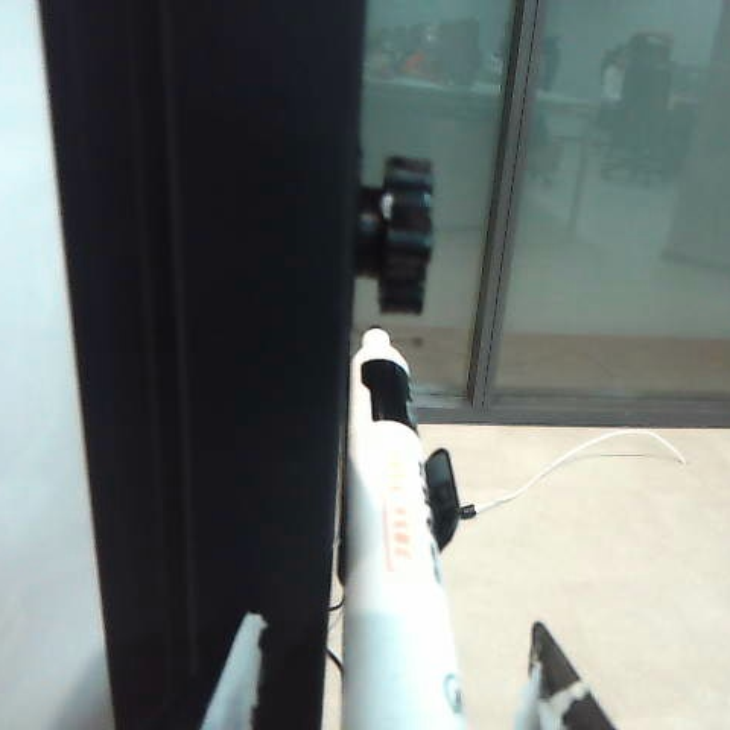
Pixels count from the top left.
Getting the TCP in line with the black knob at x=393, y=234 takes 1 millimeter left and 48 millimeters up.
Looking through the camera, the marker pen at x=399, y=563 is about 99 millimeters away.
